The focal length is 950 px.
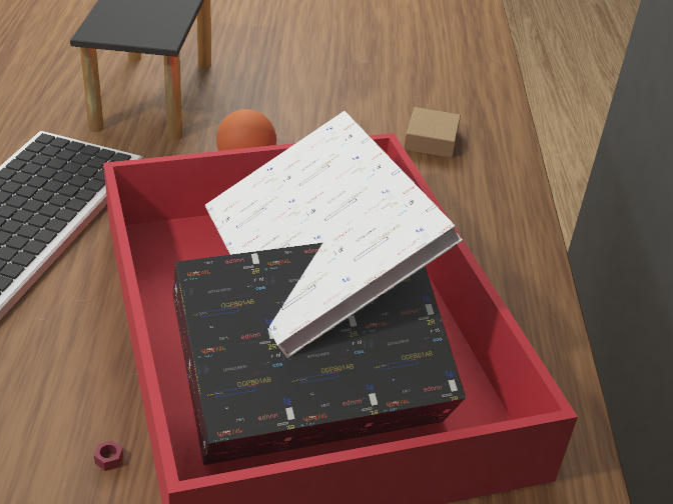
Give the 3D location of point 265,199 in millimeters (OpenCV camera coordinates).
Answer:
(-64, -47, 849)

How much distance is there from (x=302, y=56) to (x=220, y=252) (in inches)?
17.32

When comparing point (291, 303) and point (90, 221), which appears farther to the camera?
point (90, 221)

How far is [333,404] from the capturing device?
0.704 metres

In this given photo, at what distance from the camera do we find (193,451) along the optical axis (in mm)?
735

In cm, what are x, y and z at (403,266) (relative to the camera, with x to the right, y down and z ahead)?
(5.0, 1.1, 71.1)

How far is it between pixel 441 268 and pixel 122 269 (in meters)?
0.294

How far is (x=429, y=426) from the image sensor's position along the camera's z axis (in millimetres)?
774

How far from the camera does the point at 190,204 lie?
0.961m

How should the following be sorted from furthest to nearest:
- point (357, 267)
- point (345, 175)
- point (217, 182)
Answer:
point (217, 182) → point (345, 175) → point (357, 267)

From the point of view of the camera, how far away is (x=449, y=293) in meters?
0.881

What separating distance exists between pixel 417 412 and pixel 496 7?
88.4 cm

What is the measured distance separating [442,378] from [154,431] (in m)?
0.221

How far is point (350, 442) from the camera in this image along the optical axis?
0.754 meters

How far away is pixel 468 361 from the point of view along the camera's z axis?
837 mm

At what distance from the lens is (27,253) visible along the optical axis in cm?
88.5

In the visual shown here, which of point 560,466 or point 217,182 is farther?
point 217,182
